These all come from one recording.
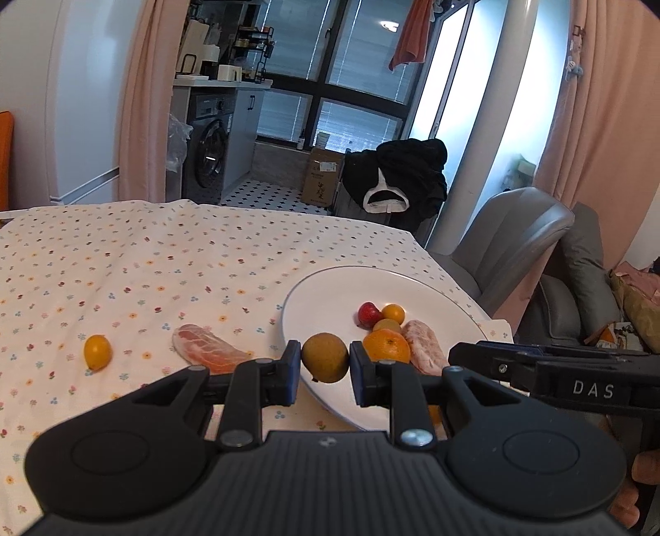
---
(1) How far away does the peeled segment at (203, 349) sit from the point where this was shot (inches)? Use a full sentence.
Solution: The peeled segment at (203, 349) is at a depth of 8.3 inches.
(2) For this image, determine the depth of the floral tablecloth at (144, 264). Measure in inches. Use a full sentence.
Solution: From the viewpoint of this photo, the floral tablecloth at (144, 264) is 11.8 inches away.
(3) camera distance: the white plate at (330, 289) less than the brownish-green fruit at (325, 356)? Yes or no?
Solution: No.
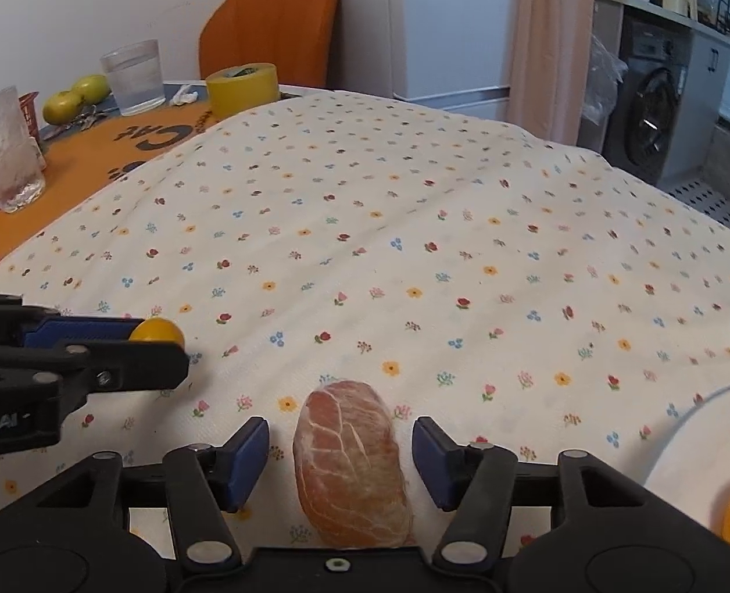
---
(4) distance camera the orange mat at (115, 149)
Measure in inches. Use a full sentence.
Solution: The camera is separated from the orange mat at (115, 149) by 16.5 inches.
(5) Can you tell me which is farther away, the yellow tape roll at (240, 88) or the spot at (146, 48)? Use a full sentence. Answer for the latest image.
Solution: For the yellow tape roll at (240, 88) versus the spot at (146, 48), the deeper object is the spot at (146, 48).
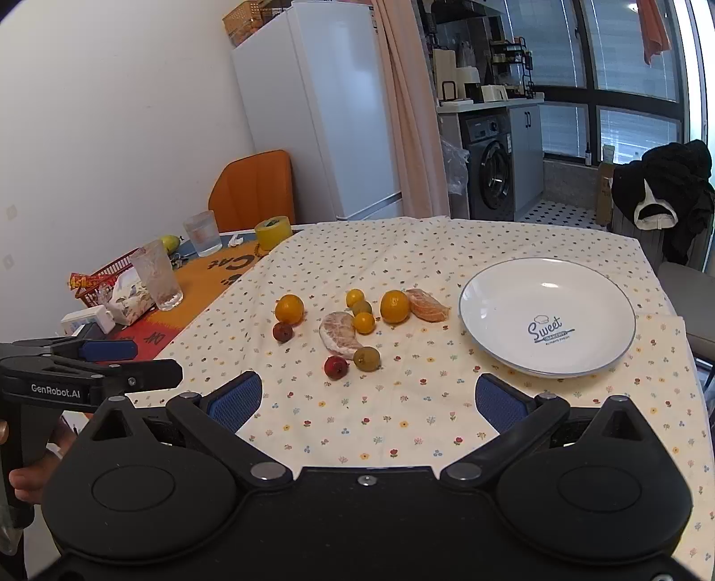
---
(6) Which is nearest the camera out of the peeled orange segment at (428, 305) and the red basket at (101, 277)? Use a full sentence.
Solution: From the camera's viewpoint, the closer of the peeled orange segment at (428, 305) and the red basket at (101, 277) is the peeled orange segment.
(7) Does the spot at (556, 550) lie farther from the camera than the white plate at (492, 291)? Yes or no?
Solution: No.
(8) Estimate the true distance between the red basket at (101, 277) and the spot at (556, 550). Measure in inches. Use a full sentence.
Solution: The estimated distance from the spot at (556, 550) to the red basket at (101, 277) is 34.8 inches.
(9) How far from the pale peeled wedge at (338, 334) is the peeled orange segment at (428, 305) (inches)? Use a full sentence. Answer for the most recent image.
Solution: A straight line from the peeled orange segment at (428, 305) to the pale peeled wedge at (338, 334) would be 4.4 inches long.
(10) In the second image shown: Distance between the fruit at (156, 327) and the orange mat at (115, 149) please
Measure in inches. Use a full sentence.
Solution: A string stretched from the fruit at (156, 327) to the orange mat at (115, 149) would measure 14.9 inches.
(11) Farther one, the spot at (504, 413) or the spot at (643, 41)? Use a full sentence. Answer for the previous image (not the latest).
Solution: Depth comparison of the spot at (504, 413) and the spot at (643, 41): the farther is the spot at (643, 41).
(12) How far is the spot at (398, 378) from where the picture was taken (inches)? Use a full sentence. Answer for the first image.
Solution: Seen from the camera, the spot at (398, 378) lies at a depth of 3.5 inches.
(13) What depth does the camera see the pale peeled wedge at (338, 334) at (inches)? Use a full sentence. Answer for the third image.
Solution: The estimated depth of the pale peeled wedge at (338, 334) from the camera is 15.3 inches.
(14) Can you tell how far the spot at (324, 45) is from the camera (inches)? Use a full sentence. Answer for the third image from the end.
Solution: Measured from the camera, the spot at (324, 45) is 83.4 inches away.
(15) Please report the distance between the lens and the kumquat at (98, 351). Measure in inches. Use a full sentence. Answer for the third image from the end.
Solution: From the lens, the kumquat at (98, 351) is about 7.1 inches away.
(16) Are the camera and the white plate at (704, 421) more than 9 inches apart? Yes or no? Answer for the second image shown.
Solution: No.
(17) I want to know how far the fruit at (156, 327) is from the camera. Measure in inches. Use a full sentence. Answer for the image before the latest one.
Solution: From the look of it, the fruit at (156, 327) is 6.2 inches from the camera.
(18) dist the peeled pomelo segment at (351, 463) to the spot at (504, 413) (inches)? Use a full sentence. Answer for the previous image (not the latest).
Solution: From the peeled pomelo segment at (351, 463) to the spot at (504, 413) it is 3.2 inches.
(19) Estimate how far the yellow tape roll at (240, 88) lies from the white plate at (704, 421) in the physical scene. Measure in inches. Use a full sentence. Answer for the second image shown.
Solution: Taking depth into account, the white plate at (704, 421) and the yellow tape roll at (240, 88) are 18.4 inches apart.
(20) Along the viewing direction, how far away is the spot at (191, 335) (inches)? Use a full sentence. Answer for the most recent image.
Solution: From the lens, the spot at (191, 335) is about 18.5 inches away.
